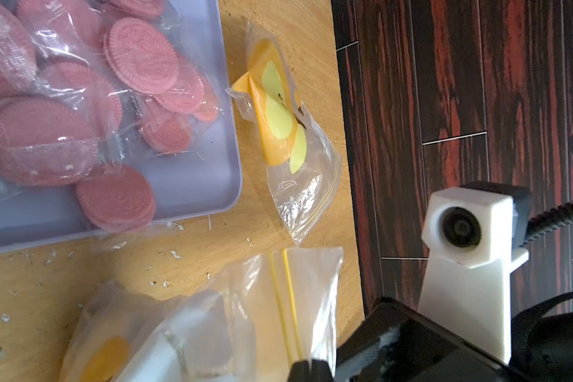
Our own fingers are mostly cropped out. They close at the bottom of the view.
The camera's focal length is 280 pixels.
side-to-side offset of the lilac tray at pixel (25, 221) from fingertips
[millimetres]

Estimate: 156 mm to the left.

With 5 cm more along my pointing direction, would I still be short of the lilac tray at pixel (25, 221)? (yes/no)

yes

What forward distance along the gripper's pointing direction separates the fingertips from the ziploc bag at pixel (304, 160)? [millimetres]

About 252 mm along the axis.

